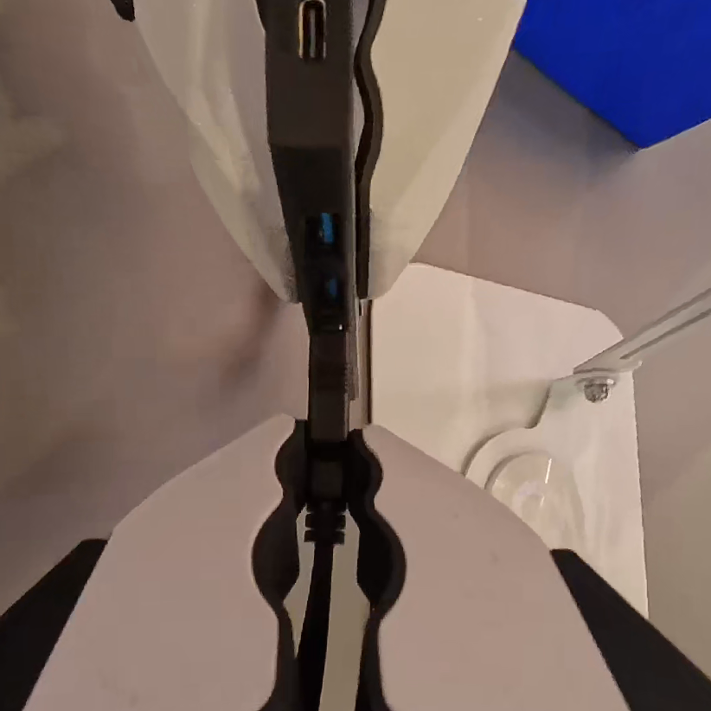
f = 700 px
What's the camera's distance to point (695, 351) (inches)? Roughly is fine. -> 17 inches
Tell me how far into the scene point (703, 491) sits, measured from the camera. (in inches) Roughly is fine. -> 16 inches
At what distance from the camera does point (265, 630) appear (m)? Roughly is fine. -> 0.08 meters
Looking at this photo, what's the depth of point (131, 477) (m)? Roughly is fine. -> 0.23 meters
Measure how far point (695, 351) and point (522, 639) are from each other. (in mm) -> 399 millimeters
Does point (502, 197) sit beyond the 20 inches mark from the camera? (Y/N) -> N
